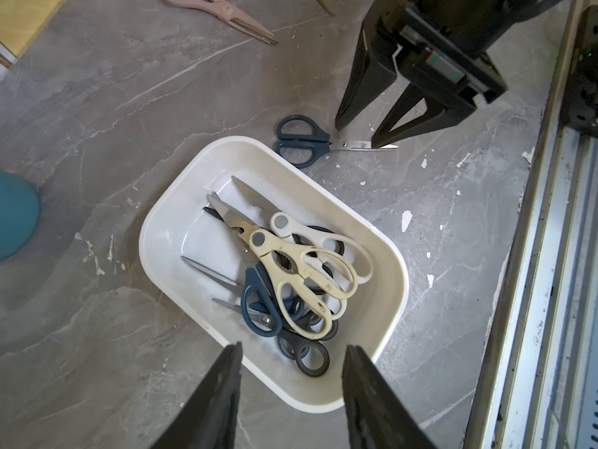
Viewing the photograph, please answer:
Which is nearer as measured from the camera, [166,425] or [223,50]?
[166,425]

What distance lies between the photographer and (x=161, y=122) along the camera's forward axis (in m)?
0.324

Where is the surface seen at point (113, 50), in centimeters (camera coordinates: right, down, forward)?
(-26.8, -23.5, 34.2)

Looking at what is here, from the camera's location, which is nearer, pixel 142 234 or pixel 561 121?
pixel 142 234

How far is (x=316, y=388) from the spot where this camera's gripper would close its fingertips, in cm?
17.9

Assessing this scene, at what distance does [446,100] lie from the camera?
6.35 inches

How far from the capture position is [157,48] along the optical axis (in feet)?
1.134

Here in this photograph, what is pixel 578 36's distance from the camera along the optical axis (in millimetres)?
383

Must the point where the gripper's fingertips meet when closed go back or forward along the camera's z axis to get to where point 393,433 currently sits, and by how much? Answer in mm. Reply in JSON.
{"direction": "back", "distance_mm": 37}

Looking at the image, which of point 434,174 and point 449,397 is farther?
point 434,174

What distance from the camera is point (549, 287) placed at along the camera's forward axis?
30.8 centimetres

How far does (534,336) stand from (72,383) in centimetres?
50.9

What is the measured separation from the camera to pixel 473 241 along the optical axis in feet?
1.036

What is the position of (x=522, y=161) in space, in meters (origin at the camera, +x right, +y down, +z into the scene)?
(0.293, -0.078, 0.341)

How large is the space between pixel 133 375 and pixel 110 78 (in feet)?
1.181

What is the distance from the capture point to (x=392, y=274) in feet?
0.821

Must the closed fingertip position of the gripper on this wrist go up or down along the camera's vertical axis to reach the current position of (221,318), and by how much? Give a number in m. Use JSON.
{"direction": "down", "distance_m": 0.044}

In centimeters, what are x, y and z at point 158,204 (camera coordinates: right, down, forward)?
(-13.8, -1.8, 23.8)

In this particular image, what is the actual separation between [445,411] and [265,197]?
0.295 meters

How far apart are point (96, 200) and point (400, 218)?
377 mm

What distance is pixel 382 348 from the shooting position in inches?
8.83

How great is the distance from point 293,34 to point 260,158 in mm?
220

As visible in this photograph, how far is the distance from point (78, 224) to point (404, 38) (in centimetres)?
37.8

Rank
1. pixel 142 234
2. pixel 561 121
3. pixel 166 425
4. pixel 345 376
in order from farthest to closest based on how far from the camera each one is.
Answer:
pixel 561 121, pixel 166 425, pixel 142 234, pixel 345 376

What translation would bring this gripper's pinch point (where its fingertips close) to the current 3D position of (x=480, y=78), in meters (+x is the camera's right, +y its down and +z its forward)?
(0.109, -0.127, 0.051)

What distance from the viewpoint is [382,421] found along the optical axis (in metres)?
0.063

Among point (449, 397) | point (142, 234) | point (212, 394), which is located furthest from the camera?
point (449, 397)
